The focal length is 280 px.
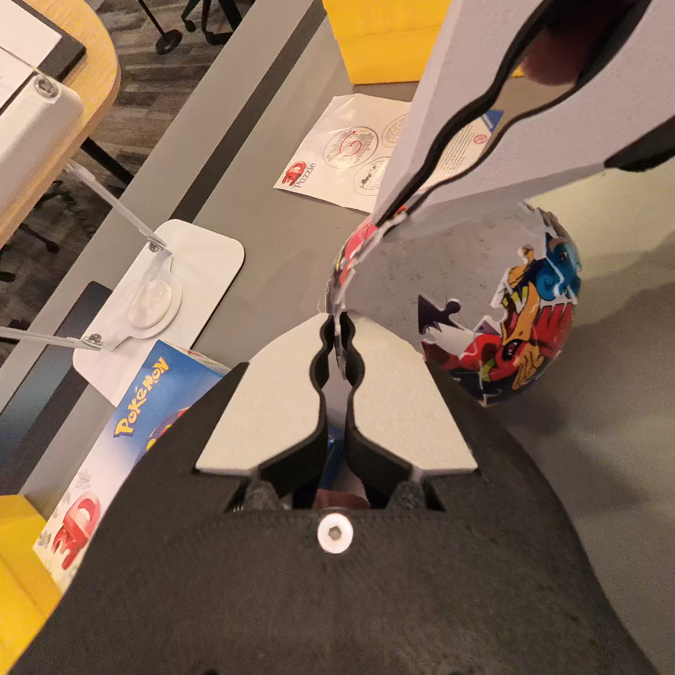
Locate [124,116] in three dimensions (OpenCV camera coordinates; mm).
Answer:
(-1587, -1644, 2111)

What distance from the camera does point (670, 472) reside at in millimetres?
168

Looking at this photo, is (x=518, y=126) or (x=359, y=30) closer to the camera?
(x=518, y=126)

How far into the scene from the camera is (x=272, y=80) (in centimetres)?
42.1

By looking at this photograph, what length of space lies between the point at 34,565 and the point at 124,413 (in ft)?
0.480

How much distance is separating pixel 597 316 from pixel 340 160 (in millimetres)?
291

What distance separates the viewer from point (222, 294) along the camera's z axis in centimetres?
31.6

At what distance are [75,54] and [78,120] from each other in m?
0.041

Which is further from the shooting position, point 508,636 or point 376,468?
point 376,468

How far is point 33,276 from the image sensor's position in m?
1.775

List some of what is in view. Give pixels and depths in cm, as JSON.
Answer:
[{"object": "yellow bin", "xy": [383, 36], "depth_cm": 29.5}, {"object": "puzzle ball", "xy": [526, 328], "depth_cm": 11.2}, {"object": "leaflet", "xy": [339, 153], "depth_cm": 33.2}, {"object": "blue puzzle box", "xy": [146, 412], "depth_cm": 23.7}]

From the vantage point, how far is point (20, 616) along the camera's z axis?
0.197 meters

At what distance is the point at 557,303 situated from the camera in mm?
114

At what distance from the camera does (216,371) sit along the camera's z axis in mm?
235

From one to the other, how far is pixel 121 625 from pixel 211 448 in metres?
0.031

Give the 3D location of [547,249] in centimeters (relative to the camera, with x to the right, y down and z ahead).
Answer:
(8.3, -3.5, 11.2)

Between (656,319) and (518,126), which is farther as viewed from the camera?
(656,319)

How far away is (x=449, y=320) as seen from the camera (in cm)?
11.3
